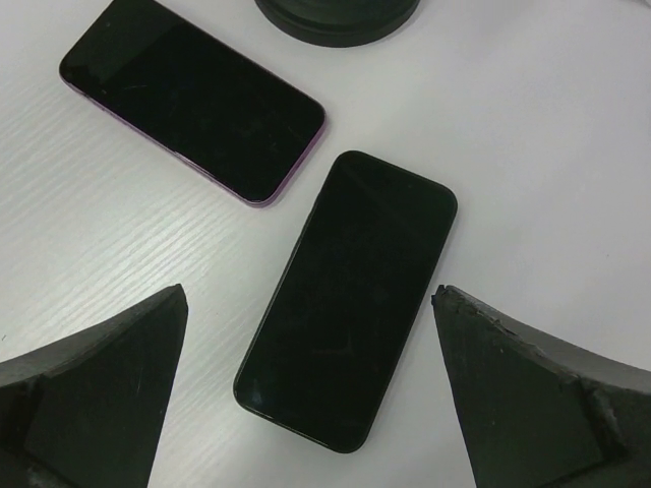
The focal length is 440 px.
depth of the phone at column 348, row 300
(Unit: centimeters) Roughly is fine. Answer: 22 centimeters
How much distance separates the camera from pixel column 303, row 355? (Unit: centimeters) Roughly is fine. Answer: 22 centimeters
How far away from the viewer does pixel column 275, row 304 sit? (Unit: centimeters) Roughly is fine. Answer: 22 centimeters
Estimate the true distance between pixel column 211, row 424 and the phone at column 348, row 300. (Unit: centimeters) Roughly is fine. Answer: 9 centimeters
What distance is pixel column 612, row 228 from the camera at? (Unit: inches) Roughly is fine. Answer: 10 inches
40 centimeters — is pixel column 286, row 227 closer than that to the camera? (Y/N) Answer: Y
